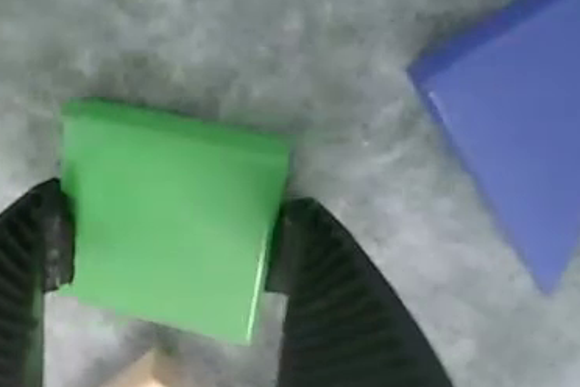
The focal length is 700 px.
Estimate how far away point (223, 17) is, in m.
0.114
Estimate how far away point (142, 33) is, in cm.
11.6
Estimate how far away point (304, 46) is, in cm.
11.4
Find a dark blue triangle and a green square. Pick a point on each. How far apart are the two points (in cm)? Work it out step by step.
Dark blue triangle: at (560, 89), depth: about 10.5 cm
Green square: at (173, 219), depth: about 11.3 cm
Gap across the image: about 6.1 cm
Depth gap = 11.3 - 10.5 = 0.8 cm
Straight-line distance = sqrt(gap across the image^2 + depth gap^2) = sqrt(6.1^2 + 0.8^2) = 6.2 cm
